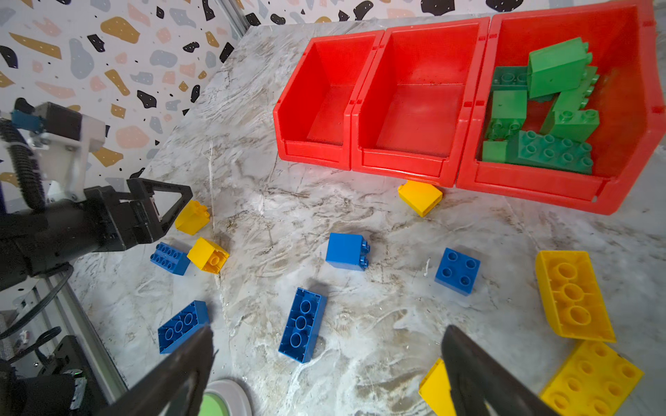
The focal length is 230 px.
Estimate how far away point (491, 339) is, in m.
0.209
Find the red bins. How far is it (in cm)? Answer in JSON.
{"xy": [406, 169], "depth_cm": 26.8}
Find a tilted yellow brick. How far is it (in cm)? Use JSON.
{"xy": [420, 196], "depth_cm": 26.9}
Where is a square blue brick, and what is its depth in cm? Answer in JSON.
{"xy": [458, 269], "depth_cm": 22.4}
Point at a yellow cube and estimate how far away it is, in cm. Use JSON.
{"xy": [208, 255], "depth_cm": 32.3}
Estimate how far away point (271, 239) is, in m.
0.337
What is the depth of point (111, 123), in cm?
52.3
